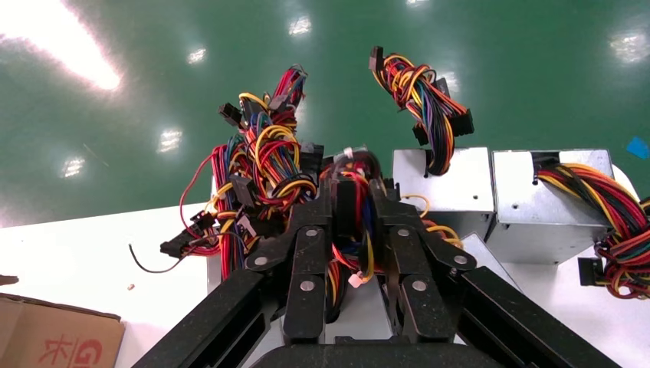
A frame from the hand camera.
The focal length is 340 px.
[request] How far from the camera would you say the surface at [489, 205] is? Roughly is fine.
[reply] 27 cm
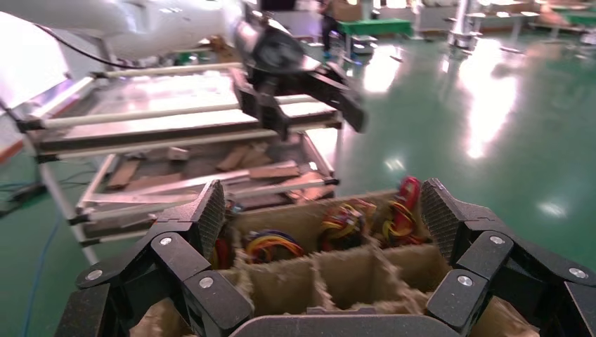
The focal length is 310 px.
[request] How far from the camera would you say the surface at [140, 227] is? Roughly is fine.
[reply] 133 cm
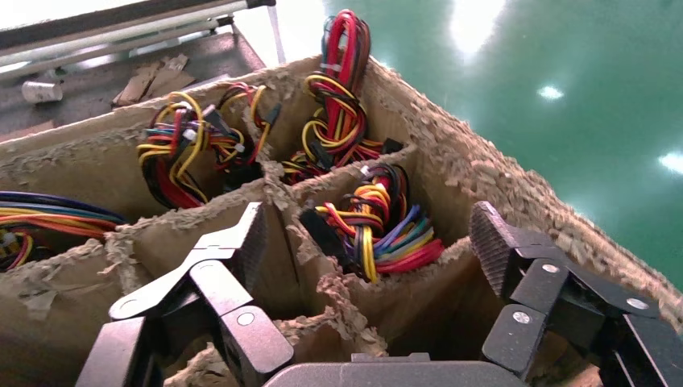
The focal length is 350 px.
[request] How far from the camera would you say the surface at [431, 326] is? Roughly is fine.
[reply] 22 cm
